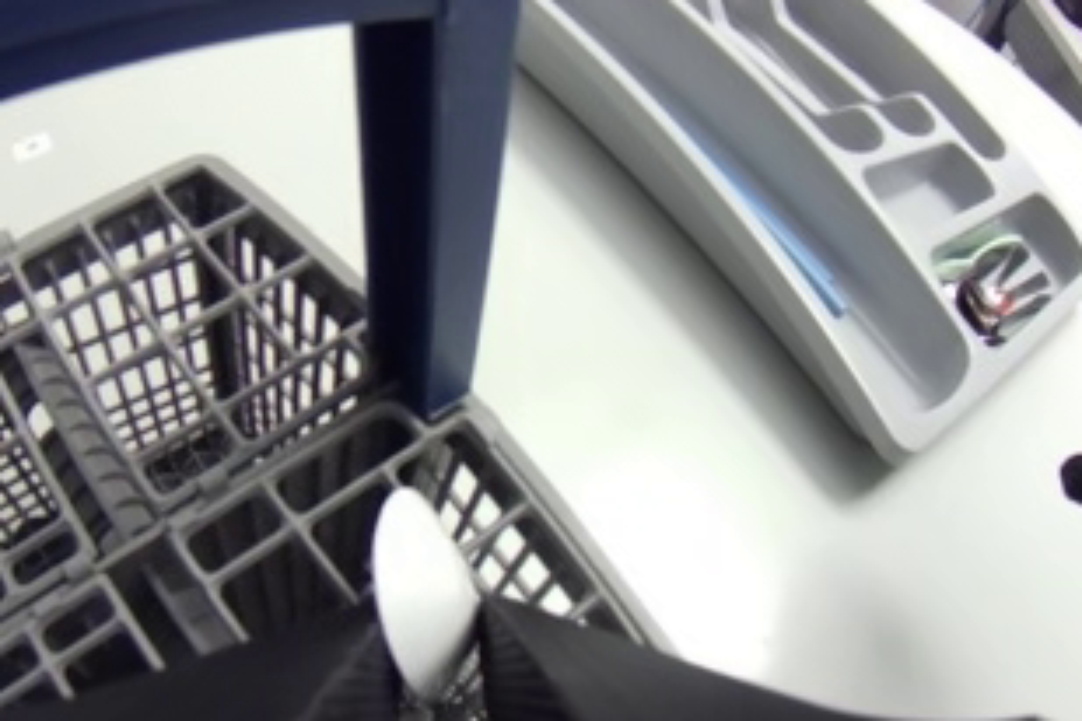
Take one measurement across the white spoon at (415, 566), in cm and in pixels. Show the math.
Actual span ~ 2.5 cm
Edges: (392, 496), (452, 675)
Span in pixels = sqrt((452 - 392)**2 + (675 - 496)**2) = 189 px
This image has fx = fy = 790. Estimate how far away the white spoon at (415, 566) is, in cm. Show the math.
Distance = focal length * actual span / span in pixels = 790 * 2.5 / 189 = 10.4 cm
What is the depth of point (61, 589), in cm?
11.0
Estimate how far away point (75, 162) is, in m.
0.322
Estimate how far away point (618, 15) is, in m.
0.403
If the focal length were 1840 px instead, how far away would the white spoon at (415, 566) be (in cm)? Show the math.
Distance = focal length * actual span / span in pixels = 1840 * 2.5 / 189 = 24.3 cm
